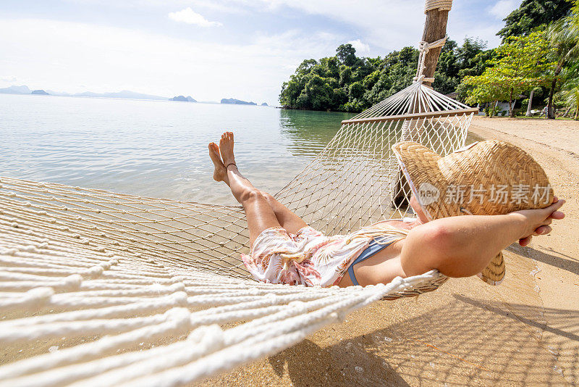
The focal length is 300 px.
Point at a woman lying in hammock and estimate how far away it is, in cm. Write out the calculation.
Location: (371, 242)
Opposite edges: (250, 230), (545, 233)
Size in the image = √((545 - 250)² + (233 - 230)²) = 295 px
Actual size ≈ 80.0 cm
Distance = focal length · actual size / size in the image = 300 · 80.0 / 295 = 81.4 cm
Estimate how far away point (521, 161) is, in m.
0.680
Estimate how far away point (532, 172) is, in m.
0.673
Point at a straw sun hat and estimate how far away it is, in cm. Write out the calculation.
Location: (475, 183)
Opposite edges: (398, 161), (550, 202)
Size in the image = √((550 - 398)² + (202 - 161)²) = 157 px
Actual size ≈ 36.0 cm
Distance = focal length · actual size / size in the image = 300 · 36.0 / 157 = 68.8 cm
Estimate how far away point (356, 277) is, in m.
0.812
